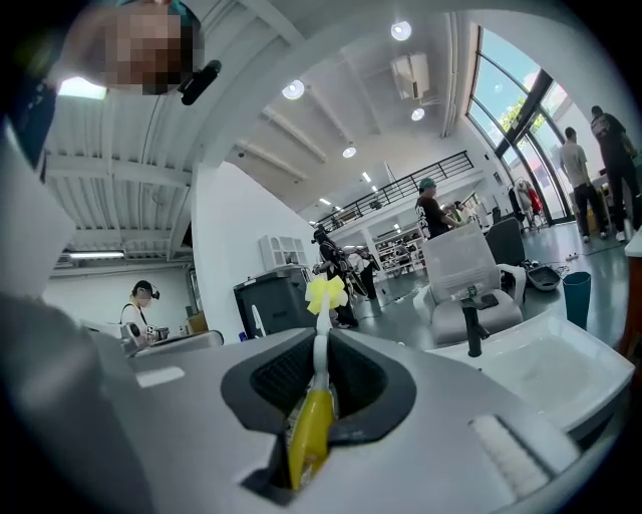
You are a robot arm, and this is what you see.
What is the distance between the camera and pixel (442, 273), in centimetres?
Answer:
The camera is 87.1 cm from pixel (442, 273).
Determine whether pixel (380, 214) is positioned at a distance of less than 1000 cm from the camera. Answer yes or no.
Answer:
yes
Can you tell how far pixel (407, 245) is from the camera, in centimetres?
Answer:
Approximately 535.5 cm.
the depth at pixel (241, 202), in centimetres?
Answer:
Maybe 256.5 cm.
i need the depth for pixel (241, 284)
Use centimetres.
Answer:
111.0 cm.
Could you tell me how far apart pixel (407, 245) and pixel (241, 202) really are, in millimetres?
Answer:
Looks like 5558 mm.
